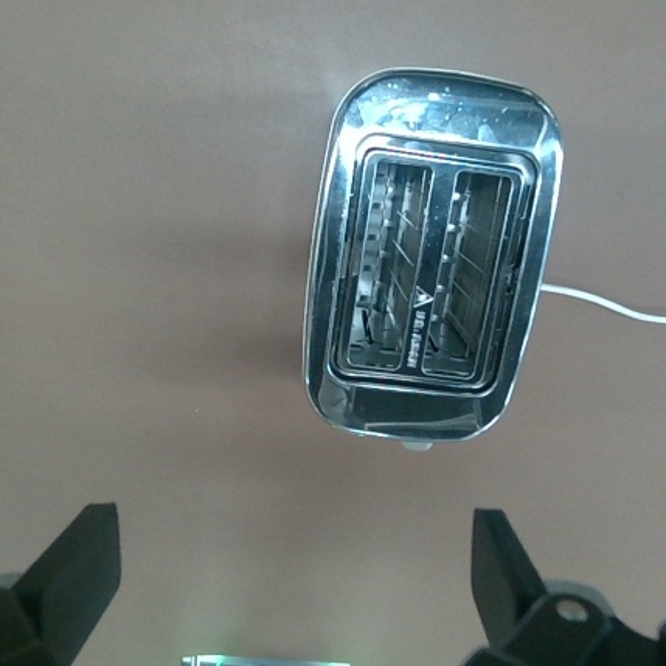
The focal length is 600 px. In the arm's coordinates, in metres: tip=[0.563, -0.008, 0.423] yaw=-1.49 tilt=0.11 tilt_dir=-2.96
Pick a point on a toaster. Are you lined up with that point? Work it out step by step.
Toaster: at (433, 294)
Spot straight below the gripper: (316, 309)
Offset right in the image ~ 0.078 m
Offset up in the image ~ 0.009 m
Image right, in the arm's axes = (cos(yaw), sin(yaw)) = (cos(-1.49), sin(-1.49)) = (0.081, -0.997)
Image up, in the arm's axes = (-sin(yaw), cos(yaw)) = (0.997, 0.081)
Move = offset right * image right + offset up * image up = 0.078 * (0.081, -0.997) + 0.009 * (0.997, 0.081) = (0.015, -0.077) m
Target = tip + move = (0.563, -0.008) + (0.015, -0.077) = (0.578, -0.085) m
Distance to move = sqrt(0.015**2 + (-0.077)**2) = 0.078 m
Lined up (within 0.02 m)? 0.078 >= 0.02, so no
